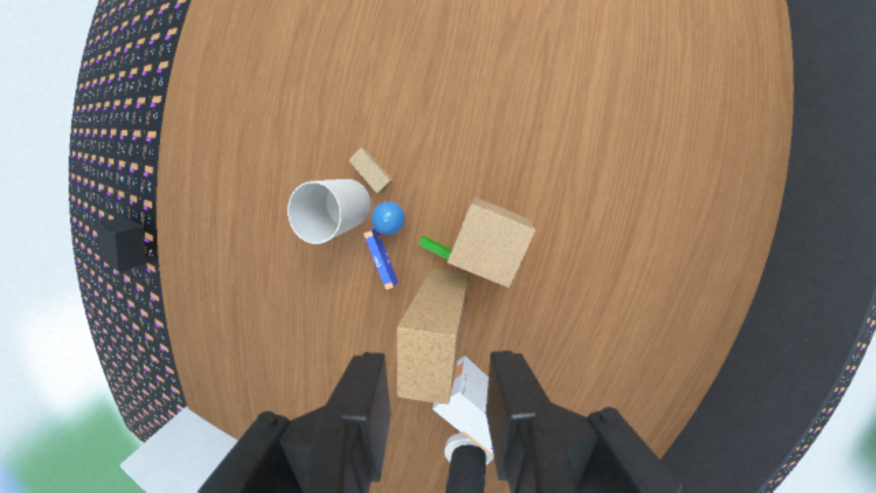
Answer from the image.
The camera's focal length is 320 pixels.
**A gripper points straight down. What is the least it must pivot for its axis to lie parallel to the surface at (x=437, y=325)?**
0 degrees

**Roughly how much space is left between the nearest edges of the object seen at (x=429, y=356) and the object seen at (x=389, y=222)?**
7 cm

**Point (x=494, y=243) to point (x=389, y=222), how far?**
14 cm

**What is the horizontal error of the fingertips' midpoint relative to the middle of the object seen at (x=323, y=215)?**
18 cm

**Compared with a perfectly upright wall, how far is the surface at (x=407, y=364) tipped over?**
90 degrees

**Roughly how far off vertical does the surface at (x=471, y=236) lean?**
90 degrees

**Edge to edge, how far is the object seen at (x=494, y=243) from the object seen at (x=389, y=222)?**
7 cm

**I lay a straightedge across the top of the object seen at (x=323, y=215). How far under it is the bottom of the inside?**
9 cm

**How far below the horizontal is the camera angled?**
74 degrees

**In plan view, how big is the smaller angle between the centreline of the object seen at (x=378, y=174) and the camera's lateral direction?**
49 degrees

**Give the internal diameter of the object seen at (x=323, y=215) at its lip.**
7 cm

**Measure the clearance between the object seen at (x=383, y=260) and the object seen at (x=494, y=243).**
10 cm

